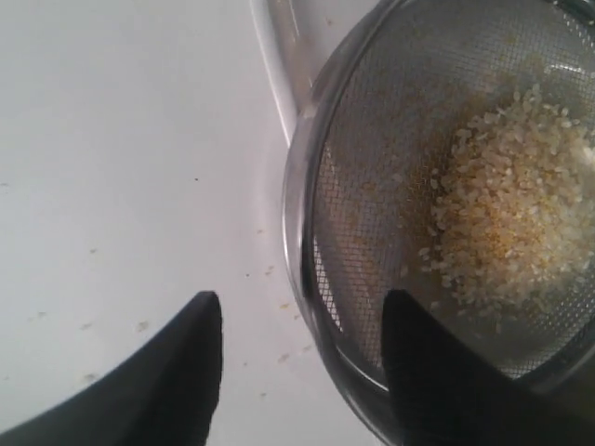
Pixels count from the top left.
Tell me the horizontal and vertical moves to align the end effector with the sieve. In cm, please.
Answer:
Left: 0.1 centimeters, up: 0.9 centimeters.
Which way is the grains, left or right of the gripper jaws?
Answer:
Right.
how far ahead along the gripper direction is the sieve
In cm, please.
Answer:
Around 8.6 centimeters.
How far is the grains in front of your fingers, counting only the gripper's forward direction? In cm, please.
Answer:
Around 8.4 centimeters.
